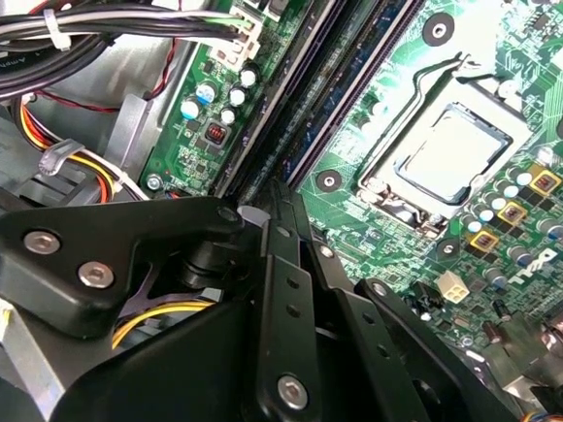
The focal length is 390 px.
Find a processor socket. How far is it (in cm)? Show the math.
Location: (456, 133)
Opposite edges: (404, 223), (489, 77)
Apparent size = √((489 - 404)² + (223 - 77)²) = 169 px
True size ≈ 7.2 cm
Depth = focal length × true size / apparent size = 390 × 7.2 / 169 = 16.6 cm
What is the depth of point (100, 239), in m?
0.085
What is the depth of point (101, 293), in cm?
7.3
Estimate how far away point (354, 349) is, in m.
0.086
